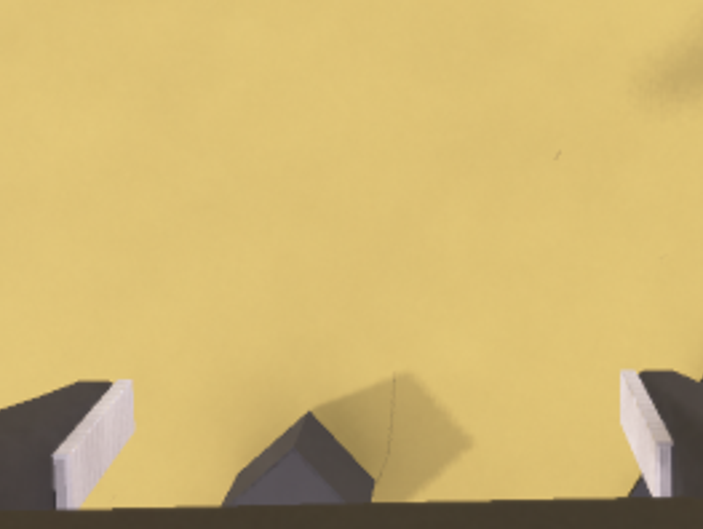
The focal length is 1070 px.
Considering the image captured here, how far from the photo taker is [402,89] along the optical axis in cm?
23.8

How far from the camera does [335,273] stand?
24.9cm

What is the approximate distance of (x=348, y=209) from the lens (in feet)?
0.806

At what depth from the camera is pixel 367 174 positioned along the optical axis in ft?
0.798

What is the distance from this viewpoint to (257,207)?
0.248 metres

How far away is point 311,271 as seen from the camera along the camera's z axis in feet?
0.820

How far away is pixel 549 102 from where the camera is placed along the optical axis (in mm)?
235
